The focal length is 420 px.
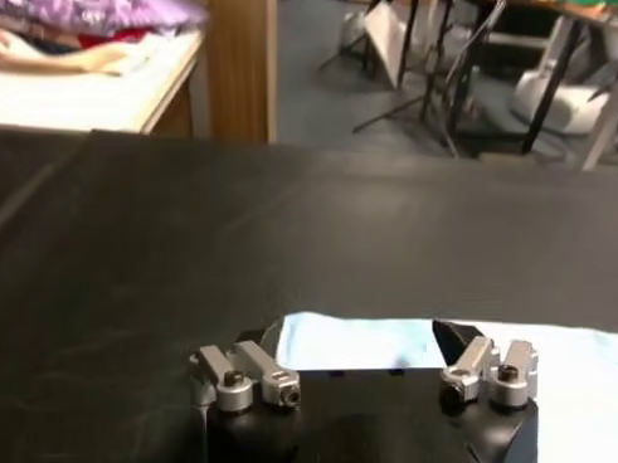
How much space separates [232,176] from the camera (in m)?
0.373

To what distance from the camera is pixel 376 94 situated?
2792 millimetres

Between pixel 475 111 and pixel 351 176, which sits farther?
pixel 475 111

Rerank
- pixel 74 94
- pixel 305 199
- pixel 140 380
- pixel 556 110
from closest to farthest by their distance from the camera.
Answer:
pixel 140 380 < pixel 305 199 < pixel 74 94 < pixel 556 110

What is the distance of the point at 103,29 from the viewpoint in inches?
20.80

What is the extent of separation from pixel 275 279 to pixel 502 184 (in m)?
0.257

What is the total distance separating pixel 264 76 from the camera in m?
0.802

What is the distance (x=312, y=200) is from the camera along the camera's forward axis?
0.355m

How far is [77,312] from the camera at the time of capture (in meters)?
0.250

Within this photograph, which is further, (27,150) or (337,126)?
(337,126)

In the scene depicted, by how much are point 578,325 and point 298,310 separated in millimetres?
190

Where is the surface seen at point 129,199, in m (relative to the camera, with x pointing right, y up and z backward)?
(-0.141, 0.025, -0.338)

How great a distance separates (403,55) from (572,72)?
3.644ft

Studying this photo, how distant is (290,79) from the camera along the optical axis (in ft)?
9.438

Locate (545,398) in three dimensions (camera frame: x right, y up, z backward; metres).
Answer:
(0.134, -0.094, -0.222)

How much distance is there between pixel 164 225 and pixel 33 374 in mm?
128

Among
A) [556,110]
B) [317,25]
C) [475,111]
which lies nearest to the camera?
[556,110]

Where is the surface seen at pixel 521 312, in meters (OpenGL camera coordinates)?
(0.146, -0.056, -0.272)

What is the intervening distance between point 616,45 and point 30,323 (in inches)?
115.38

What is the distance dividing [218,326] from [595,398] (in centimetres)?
22.0

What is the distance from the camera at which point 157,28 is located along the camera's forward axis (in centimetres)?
63.5

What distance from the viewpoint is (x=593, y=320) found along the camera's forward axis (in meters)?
0.271

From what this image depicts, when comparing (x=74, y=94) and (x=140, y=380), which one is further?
(x=74, y=94)
